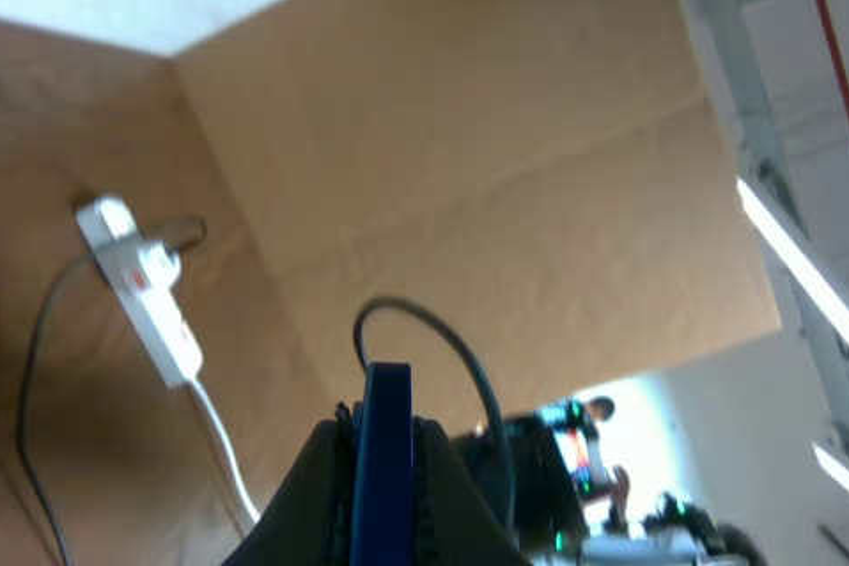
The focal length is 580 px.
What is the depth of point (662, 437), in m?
3.526
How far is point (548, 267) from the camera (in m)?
0.952
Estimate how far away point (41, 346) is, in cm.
46.8
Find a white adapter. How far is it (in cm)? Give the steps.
Location: (139, 265)
Opposite edges: (102, 198), (199, 369)
Apparent span = √((199 - 102)² + (369 - 198)²) = 197 px
True span ≈ 20.9 cm
Depth = focal length · true span / apparent span = 580 · 20.9 / 197 = 61.5 cm
